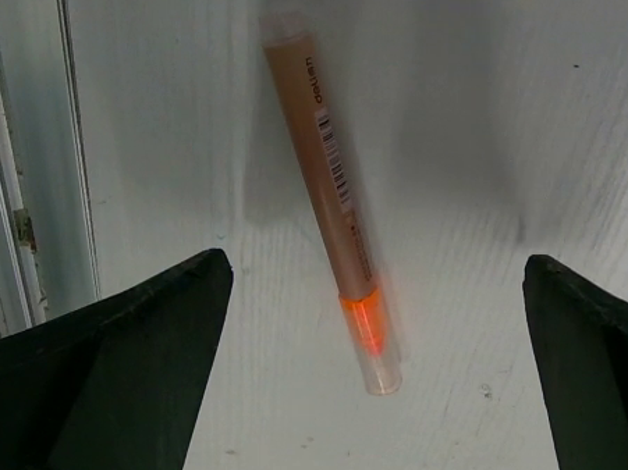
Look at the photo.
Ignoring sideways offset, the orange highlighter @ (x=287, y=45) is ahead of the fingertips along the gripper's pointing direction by 1.3 inches.
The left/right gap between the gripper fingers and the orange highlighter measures 0.8 inches to the left.
